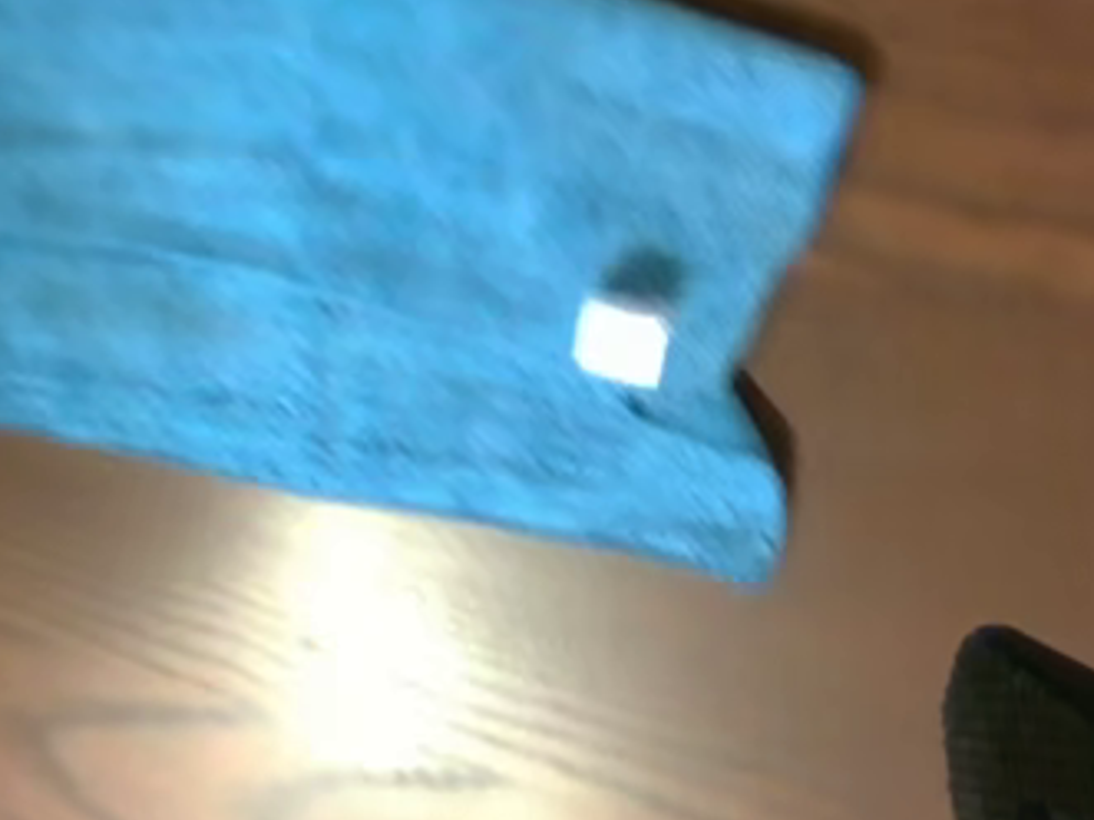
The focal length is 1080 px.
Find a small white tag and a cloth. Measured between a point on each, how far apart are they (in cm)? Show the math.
Small white tag: at (619, 352), depth ≈ 29.1 cm
Cloth: at (295, 133), depth ≈ 32.3 cm
Gap across the image ≈ 11.2 cm
Depth gap = 32.3 - 29.1 = 3.2 cm
Distance = √(gap across the image² + depth gap²) = √(11.2² + 3.2²) = 11.6 cm
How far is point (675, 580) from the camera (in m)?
0.32
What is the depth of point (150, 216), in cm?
34.4
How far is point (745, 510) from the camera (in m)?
0.31
